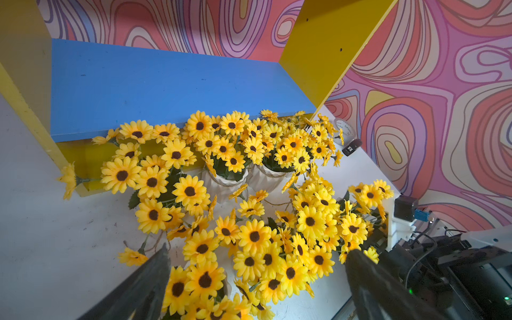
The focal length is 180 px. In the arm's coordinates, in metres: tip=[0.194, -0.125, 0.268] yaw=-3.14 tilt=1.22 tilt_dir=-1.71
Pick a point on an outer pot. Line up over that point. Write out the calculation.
Outer pot: at (221, 187)
Spot straight below the gripper: (219, 286)
Error right in the picture ≈ 0.002 m
Error up in the picture ≈ 0.155 m
Picture right, in the arm's axes = (cos(yaw), sin(yaw)) = (cos(-3.14), sin(-3.14)) = (-1.000, -0.002)
Picture up, in the arm's axes = (-sin(yaw), cos(yaw)) = (0.002, -1.000)
Move = error right × picture right + error up × picture up = 0.002 × (-1.000, -0.002) + 0.155 × (0.002, -1.000) = (-0.002, -0.155) m
New position = tip + move = (0.194, -0.125) + (-0.002, -0.155) = (0.192, -0.280) m
Distance to move = √((-0.002)² + (-0.155)²) = 0.155 m
Already lined up (within 0.02 m)? 0.155 ≥ 0.02, so no
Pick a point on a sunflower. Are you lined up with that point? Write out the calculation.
Sunflower: at (137, 130)
Spot straight below the gripper: (219, 286)
Error right in the picture ≈ -0.124 m
Error up in the picture ≈ 0.144 m
Picture right, in the arm's axes = (cos(yaw), sin(yaw)) = (cos(-3.14), sin(-3.14)) = (-1.000, -0.002)
Picture up, in the arm's axes = (-sin(yaw), cos(yaw)) = (0.002, -1.000)
Move = error right × picture right + error up × picture up = -0.124 × (-1.000, -0.002) + 0.144 × (0.002, -1.000) = (0.124, -0.144) m
New position = tip + move = (0.194, -0.125) + (0.124, -0.144) = (0.318, -0.269) m
Distance to move = √(0.124² + (-0.144)²) = 0.190 m
Lined up (within 0.02 m)? 0.190 ≥ 0.02, so no
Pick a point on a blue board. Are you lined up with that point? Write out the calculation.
Blue board: at (114, 84)
Spot straight below the gripper: (219, 286)
Error right in the picture ≈ -0.196 m
Error up in the picture ≈ 0.237 m
Picture right, in the arm's axes = (cos(yaw), sin(yaw)) = (cos(-3.14), sin(-3.14)) = (-1.000, -0.002)
Picture up, in the arm's axes = (-sin(yaw), cos(yaw)) = (0.002, -1.000)
Move = error right × picture right + error up × picture up = -0.196 × (-1.000, -0.002) + 0.237 × (0.002, -1.000) = (0.196, -0.237) m
New position = tip + move = (0.194, -0.125) + (0.196, -0.237) = (0.390, -0.362) m
Distance to move = √(0.196² + (-0.237)²) = 0.308 m
Lined up (within 0.02 m)? 0.308 ≥ 0.02, so no
